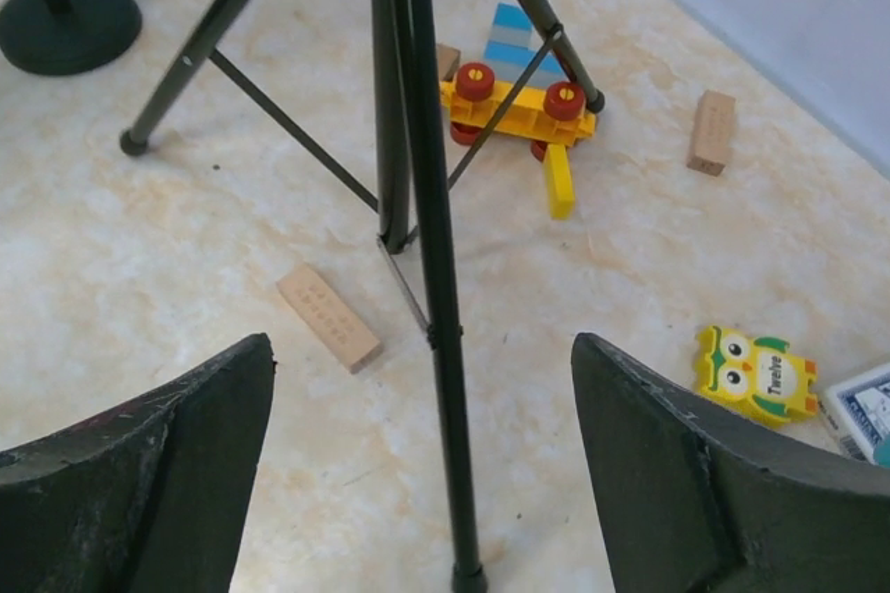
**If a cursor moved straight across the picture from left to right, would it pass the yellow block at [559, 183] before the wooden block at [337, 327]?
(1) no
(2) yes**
(1) no

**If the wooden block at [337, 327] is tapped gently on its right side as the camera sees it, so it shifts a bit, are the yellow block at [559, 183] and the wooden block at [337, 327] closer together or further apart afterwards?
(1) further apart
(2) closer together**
(1) further apart

